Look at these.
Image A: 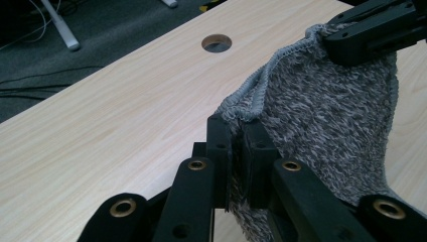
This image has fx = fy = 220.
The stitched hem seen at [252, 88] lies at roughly 9.7 cm from the camera.
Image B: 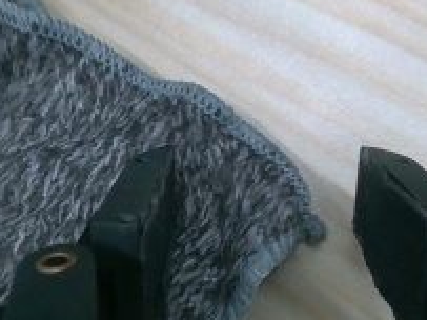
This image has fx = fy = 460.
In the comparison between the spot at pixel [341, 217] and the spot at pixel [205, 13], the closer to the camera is the spot at pixel [341, 217].
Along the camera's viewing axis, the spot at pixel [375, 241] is 8.7 cm out.
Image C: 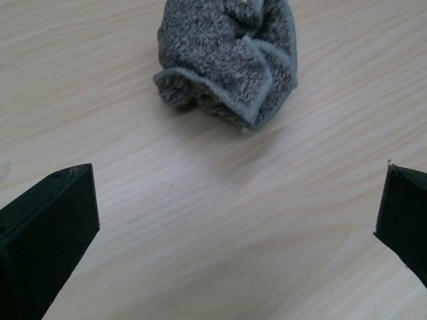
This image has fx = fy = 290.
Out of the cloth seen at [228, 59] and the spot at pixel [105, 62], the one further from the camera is the spot at pixel [105, 62].
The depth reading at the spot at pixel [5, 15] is 28.5 cm.
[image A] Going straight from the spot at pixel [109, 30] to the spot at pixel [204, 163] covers 173.6 cm.
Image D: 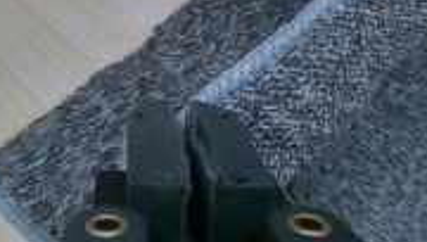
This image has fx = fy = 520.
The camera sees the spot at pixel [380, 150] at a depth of 18.9 cm.
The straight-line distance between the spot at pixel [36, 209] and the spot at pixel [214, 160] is 9.7 cm.
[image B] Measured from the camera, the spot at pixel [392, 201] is 8.0 cm away.
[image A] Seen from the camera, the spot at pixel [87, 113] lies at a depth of 28.8 cm.
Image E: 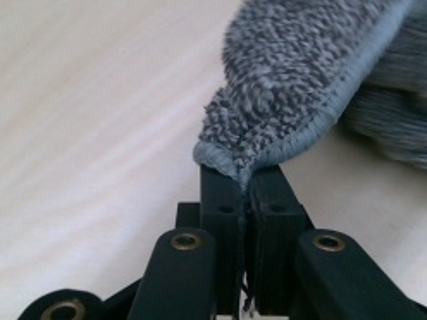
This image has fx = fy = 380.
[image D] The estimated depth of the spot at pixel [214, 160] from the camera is 8.6 cm.
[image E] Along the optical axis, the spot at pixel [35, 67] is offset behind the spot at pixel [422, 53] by 11.1 cm.
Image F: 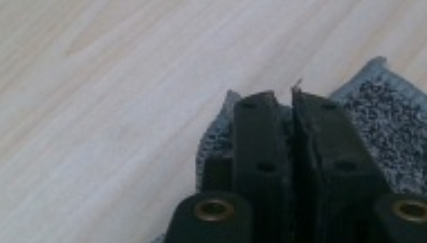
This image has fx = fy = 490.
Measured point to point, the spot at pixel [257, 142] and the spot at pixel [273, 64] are 9.2 cm apart.
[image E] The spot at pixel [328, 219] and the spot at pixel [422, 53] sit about 7.9 cm from each other.
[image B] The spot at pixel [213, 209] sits 9.7 cm from the camera.
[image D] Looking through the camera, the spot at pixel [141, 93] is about 19.6 cm away.
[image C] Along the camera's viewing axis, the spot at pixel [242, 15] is 17.6 cm out.
